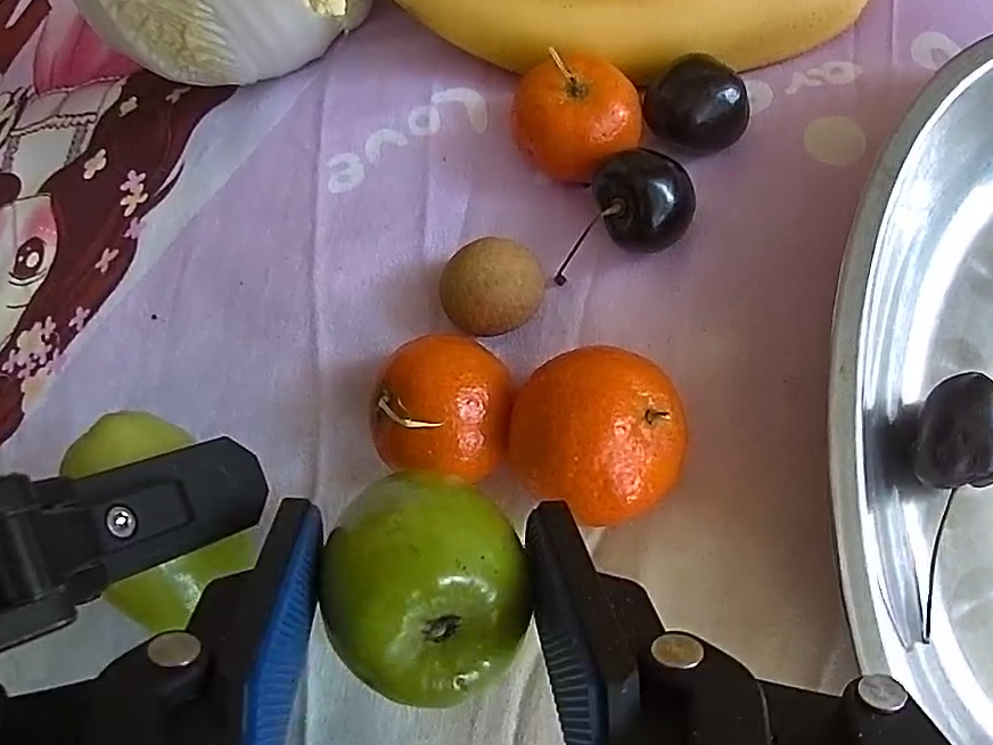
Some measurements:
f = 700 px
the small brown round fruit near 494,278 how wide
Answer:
~26 millimetres.
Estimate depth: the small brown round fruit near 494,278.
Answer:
~171 millimetres.
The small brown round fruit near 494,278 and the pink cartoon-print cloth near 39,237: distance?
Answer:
~202 millimetres.
